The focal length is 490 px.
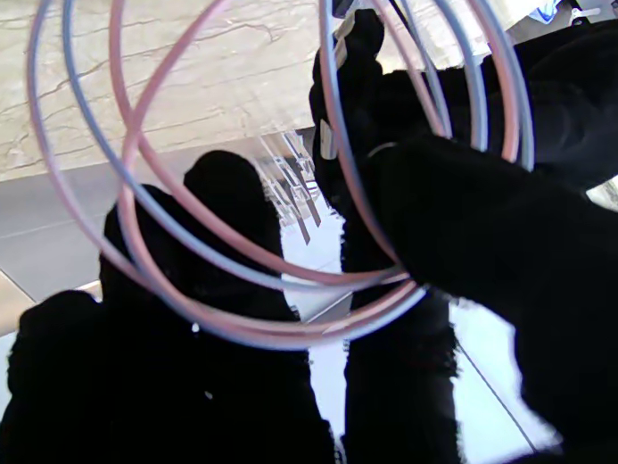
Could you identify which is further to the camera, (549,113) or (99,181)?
(99,181)

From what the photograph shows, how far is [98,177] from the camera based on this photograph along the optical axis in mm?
513

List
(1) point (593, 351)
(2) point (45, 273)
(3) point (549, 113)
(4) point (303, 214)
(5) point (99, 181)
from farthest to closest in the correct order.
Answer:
(4) point (303, 214)
(5) point (99, 181)
(2) point (45, 273)
(3) point (549, 113)
(1) point (593, 351)

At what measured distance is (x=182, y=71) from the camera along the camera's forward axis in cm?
40.4

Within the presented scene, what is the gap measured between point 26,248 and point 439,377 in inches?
18.05

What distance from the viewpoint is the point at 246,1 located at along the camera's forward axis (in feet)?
1.18

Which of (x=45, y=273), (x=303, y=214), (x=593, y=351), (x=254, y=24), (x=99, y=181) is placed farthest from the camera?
(x=303, y=214)

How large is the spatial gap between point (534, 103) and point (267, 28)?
0.29 metres

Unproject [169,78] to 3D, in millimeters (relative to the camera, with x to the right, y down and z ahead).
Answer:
(-118, -130, 402)

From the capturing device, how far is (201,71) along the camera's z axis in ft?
1.40

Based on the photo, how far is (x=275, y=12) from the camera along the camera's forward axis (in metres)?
0.40

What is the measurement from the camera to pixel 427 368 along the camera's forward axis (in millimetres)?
108

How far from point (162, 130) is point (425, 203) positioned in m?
0.46

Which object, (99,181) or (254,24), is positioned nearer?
(254,24)

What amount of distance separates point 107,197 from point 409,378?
0.50m

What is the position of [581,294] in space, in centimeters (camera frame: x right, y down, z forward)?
(3.3, 0.8, 6.2)

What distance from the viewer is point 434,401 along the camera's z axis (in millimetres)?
107

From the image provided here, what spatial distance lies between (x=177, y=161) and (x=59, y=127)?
0.22 m

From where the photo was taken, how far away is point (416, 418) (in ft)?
0.34

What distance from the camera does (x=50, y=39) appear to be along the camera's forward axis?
0.942ft

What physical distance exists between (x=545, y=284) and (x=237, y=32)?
1.261ft

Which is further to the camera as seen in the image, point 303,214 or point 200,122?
point 303,214

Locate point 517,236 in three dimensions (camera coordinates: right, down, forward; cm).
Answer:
(2.9, 0.1, 7.0)
